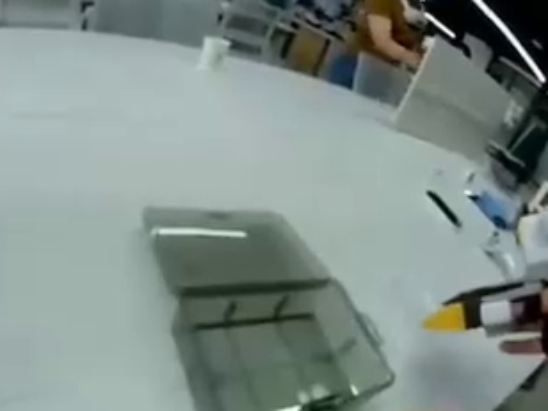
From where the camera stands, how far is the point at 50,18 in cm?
146.7

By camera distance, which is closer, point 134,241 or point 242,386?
point 242,386

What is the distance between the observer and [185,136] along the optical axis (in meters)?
0.577

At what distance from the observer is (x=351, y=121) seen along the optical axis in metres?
1.054

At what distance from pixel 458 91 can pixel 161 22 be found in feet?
3.610

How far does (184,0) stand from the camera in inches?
46.17

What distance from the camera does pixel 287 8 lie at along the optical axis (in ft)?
12.503

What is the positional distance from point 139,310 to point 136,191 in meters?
0.171

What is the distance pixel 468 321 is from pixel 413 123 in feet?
3.472

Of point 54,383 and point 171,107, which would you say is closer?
point 54,383

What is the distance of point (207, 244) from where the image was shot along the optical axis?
1.185 ft

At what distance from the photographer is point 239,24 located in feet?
9.303

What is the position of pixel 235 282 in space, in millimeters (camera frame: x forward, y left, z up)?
(321, 32, -66)

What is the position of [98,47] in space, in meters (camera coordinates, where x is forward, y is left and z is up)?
(0.839, 0.423, 0.425)

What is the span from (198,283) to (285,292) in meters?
0.085

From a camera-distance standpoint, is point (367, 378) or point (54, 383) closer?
point (54, 383)

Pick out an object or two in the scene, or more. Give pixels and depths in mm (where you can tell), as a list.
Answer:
- clear box-like guide fixture [289,367]
- flat smoky plate [232,253]: 365 mm

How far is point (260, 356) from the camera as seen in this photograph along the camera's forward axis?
0.305 m
